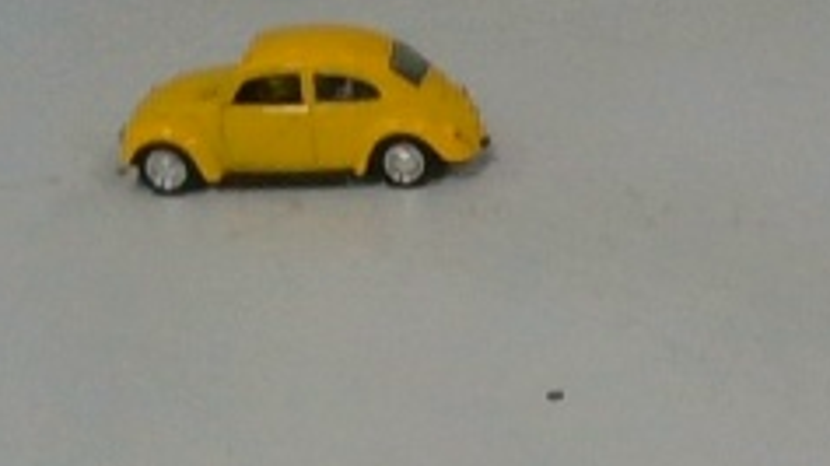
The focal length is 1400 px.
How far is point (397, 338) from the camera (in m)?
0.44
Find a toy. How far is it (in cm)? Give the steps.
Position in the image: (323, 99)
Endpoints: (133, 113), (476, 103)
Size in pixels = √((476 - 133)² + (113 - 103)²) = 343 px
Real size ≈ 12.1 cm
Distance = focal length · real size / size in pixels = 1400 · 12.1 / 343 = 49.4 cm
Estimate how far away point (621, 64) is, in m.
0.60
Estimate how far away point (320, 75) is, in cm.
48.1
